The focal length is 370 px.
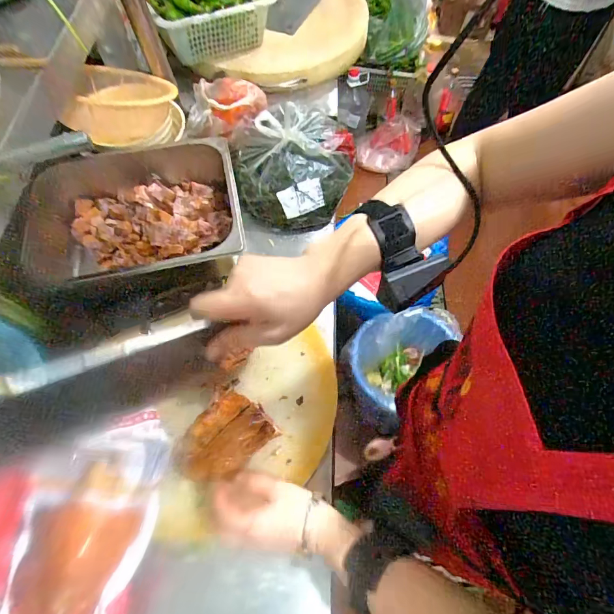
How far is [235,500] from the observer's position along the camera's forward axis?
0.396 metres

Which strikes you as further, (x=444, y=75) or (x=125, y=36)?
(x=444, y=75)

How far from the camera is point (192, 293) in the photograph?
0.579m

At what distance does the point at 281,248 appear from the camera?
68.2 cm

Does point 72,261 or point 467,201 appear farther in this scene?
point 72,261

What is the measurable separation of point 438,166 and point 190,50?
2.174 ft

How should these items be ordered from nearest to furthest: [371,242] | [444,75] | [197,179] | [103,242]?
[371,242] → [103,242] → [197,179] → [444,75]

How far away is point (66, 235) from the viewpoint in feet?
2.163

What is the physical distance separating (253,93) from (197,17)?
0.211 metres

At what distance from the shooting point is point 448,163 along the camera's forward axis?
1.071 ft

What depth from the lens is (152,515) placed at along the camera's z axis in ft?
1.483

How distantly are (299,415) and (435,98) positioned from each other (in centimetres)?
165.8

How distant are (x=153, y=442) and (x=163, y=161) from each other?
1.535 feet

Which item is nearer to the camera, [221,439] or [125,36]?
[221,439]

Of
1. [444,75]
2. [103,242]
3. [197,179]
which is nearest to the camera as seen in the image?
[103,242]

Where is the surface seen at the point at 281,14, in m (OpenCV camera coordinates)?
(-0.052, -0.630, 0.826)

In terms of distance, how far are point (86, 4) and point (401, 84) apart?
1336 mm

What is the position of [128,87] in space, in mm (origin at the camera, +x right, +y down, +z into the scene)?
(-311, -386, 688)

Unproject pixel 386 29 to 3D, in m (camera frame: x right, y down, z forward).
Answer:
(0.324, -1.106, 1.495)

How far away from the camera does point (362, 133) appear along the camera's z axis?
1.668m

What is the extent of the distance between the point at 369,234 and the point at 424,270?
6.1 cm

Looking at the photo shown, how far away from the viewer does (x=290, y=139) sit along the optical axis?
625 mm

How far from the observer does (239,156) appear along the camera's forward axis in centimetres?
65.3
